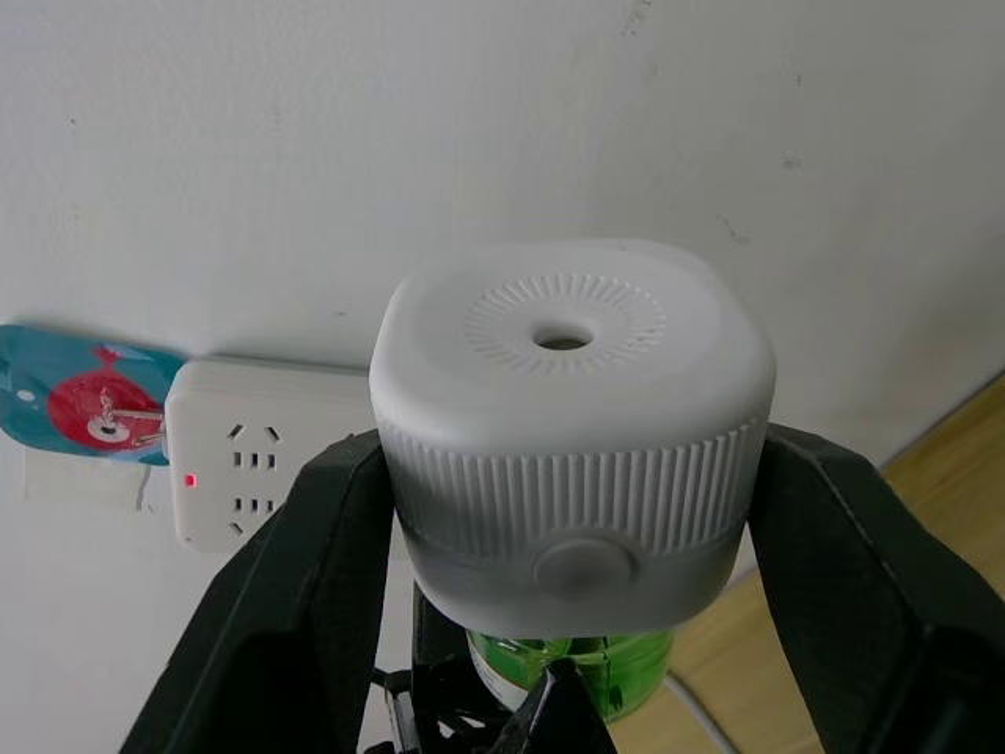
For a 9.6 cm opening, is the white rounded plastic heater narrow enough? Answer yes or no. Yes
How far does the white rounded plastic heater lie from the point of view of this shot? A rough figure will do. 7 cm
